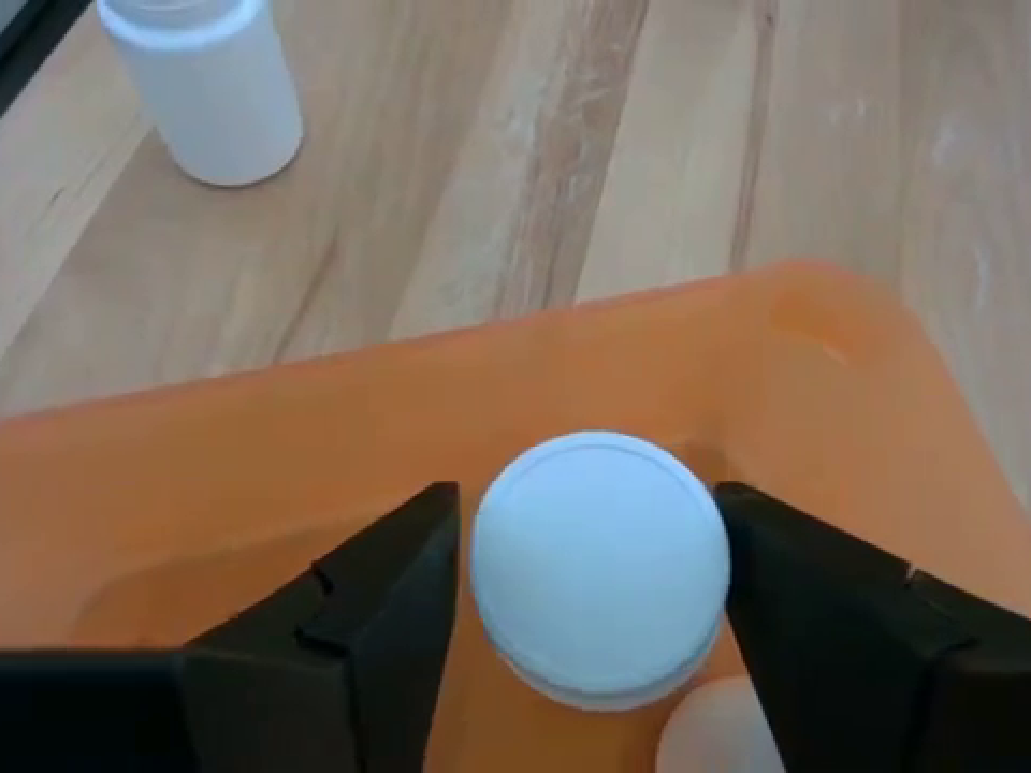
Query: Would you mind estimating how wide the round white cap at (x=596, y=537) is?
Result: Approx. 3.4 cm.
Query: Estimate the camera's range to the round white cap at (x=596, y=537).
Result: Approx. 9.3 cm.
